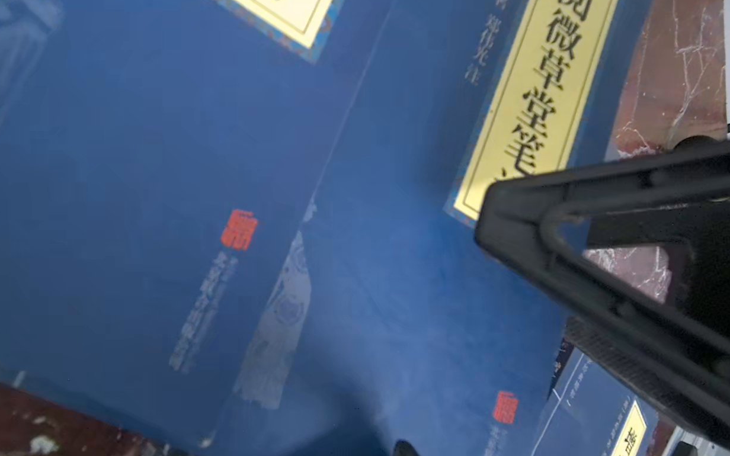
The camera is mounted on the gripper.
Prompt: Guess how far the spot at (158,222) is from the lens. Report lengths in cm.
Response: I'd estimate 7.1 cm.

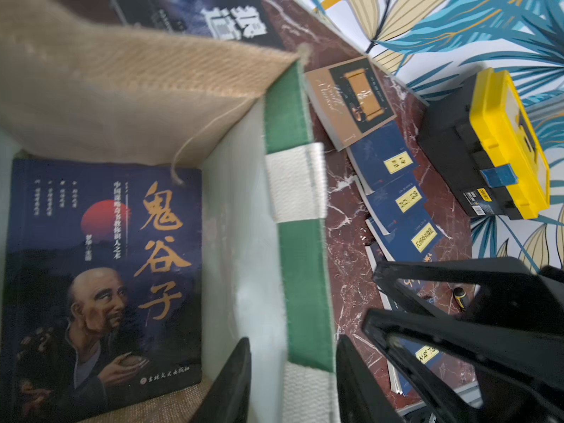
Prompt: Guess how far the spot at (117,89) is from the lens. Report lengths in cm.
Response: I'd estimate 11.0 cm.

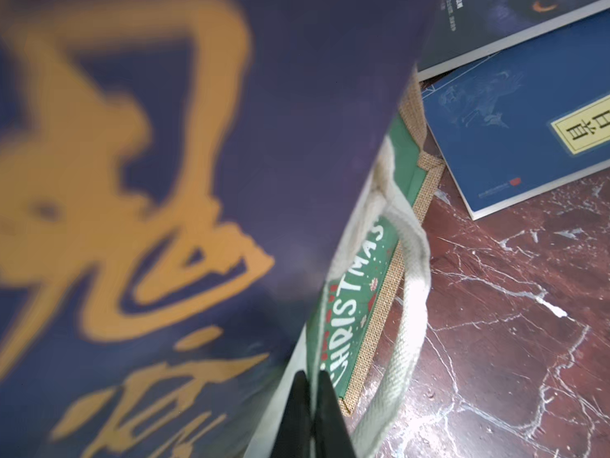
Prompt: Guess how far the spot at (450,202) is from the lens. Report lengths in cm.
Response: I'd estimate 25.8 cm.

